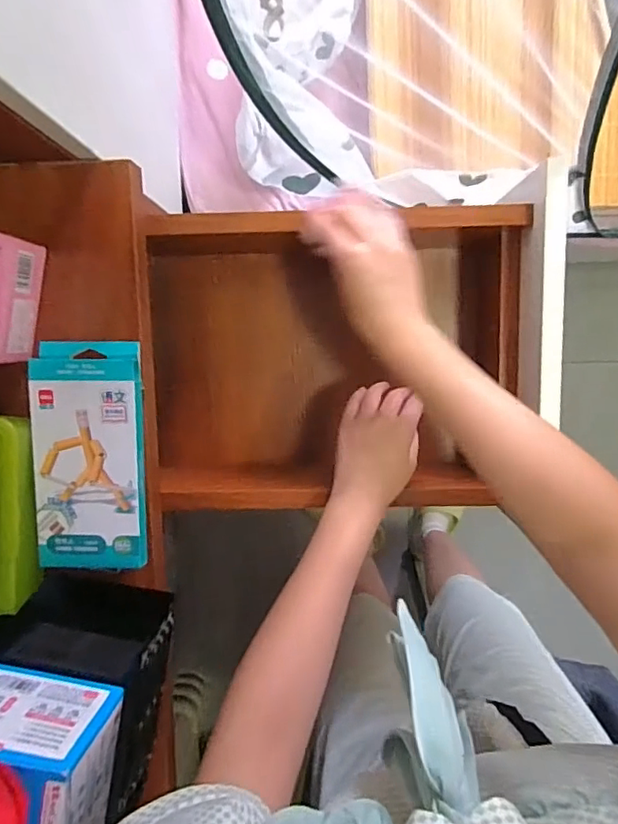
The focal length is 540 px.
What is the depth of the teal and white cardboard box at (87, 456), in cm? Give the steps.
Edge pixels: (84, 341), (91, 570)
Physical size ≈ 18.5 cm
Size in pixels = √((91 − 84)² + (570 − 341)²) = 229 px
Distance from the camera = focal length × physical size ÷ size in pixels = 540 × 18.5 ÷ 229 = 43.6 cm
